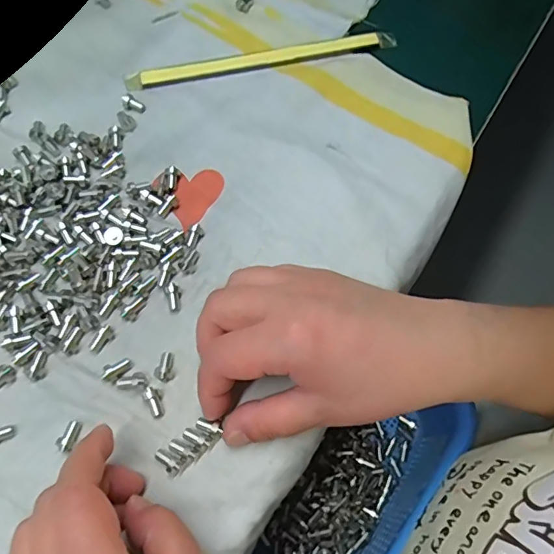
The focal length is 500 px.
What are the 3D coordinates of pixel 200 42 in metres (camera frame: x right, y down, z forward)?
(-0.057, -0.174, 0.370)

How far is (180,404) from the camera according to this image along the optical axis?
26.8cm

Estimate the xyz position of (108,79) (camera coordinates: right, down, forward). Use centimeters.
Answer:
(-11.9, -14.0, 35.3)

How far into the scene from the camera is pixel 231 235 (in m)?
0.309

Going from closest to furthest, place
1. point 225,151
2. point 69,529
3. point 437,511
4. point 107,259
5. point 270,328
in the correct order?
point 69,529 < point 270,328 < point 437,511 < point 107,259 < point 225,151

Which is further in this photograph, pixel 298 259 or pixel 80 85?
pixel 80 85

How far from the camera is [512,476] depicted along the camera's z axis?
239mm

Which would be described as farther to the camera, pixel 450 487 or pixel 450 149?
pixel 450 149

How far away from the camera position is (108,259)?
294mm

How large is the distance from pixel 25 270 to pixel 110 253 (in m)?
0.049

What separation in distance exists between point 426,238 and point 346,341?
0.125 m

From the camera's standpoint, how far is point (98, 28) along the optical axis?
14.66 inches

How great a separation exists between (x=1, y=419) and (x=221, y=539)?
0.130 meters

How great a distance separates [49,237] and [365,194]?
0.196 m

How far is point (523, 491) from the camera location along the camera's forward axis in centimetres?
22.7

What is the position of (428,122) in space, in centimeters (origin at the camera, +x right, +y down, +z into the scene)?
(10.5, -10.7, 34.5)

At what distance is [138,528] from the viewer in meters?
0.222

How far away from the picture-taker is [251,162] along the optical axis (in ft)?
1.074

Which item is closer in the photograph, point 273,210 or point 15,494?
point 15,494

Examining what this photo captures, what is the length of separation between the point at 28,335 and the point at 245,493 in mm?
145

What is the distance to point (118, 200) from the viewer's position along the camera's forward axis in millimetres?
313

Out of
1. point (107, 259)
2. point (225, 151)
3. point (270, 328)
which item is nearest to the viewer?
point (270, 328)

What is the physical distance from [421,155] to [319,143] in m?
0.070
